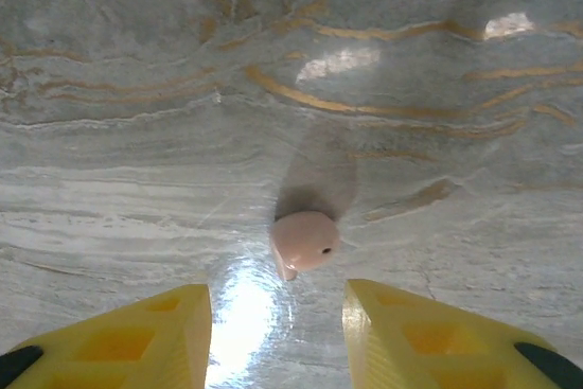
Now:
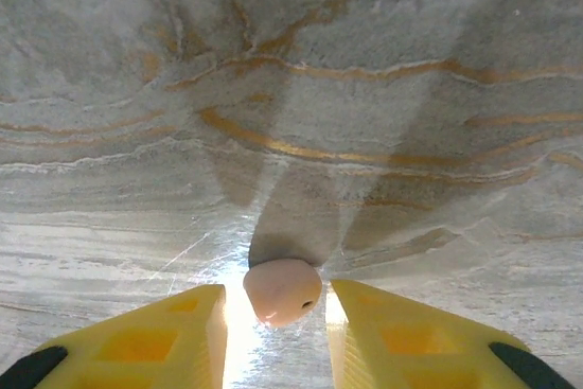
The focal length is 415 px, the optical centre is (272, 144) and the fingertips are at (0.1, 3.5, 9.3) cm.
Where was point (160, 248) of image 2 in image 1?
[197, 203]
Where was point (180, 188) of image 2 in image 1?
[221, 141]
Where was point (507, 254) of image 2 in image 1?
[503, 205]
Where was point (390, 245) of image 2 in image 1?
[400, 197]
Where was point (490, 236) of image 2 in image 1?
[487, 187]
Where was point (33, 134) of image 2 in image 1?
[102, 91]
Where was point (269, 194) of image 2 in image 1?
[297, 146]
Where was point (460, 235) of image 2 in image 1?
[461, 186]
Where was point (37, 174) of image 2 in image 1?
[99, 130]
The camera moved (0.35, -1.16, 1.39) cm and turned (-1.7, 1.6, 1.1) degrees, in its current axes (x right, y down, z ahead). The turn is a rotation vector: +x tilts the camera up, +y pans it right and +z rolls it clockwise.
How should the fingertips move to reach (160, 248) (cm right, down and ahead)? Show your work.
In image 1: (197, 203)
Lens distortion: small
Corrected for the turn = (197, 203) rotated by (1.7, -1.6, -1.1) degrees = (186, 192)
Parallax in y = 192 - 248 = -56 px
Pixels from centre = 192 - 144 = 48 px
Depth = (focal length * move down - pixels from centre * move ahead) / parallax = (415 * (-1.16) - 48 * 1.39) / (-56) = (-481.4 - 66.72) / (-56) = -548.12 / (-56) = 9.8 cm
Right of the camera = (x - centre x) * depth / focal length = (160 - 272) * 9.8 / 415 = -2.6 cm
Down from the camera = (y - centre y) * depth / focal length = (248 - 144) * 9.8 / 415 = 2.5 cm
Offset = (right, down, depth) - fingertips = (-2.6, 2.5, 9.8) - (0.1, 3.5, 9.3) = (-2.7, -1.0, 0.5) cm
Would the fingertips close on that exact spot? maybe
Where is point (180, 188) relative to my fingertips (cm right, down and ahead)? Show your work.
In image 1: (221, 141)
Lens distortion: small
Corrected for the turn = (221, 141) rotated by (1.7, -1.6, -1.1) degrees = (209, 130)
Parallax in y = 130 - 188 = -58 px
Pixels from centre = 130 - 144 = -14 px
Depth = (focal length * move down - pixels from centre * move ahead) / parallax = (415 * (-1.16) - (-14) * 1.39) / (-58) = (-481.4 - (-19.46)) / (-58) = -461.94 / (-58) = 8.0 cm
Right of the camera = (x - centre x) * depth / focal length = (180 - 272) * 8.0 / 415 = -1.8 cm
Down from the camera = (y - centre y) * depth / focal length = (188 - 144) * 8.0 / 415 = 0.8 cm
Offset = (right, down, depth) - fingertips = (-1.8, 0.8, 8.0) - (0.1, 3.5, 9.3) = (-1.9, -2.7, -1.3) cm
Would the fingertips close on that exact spot? no
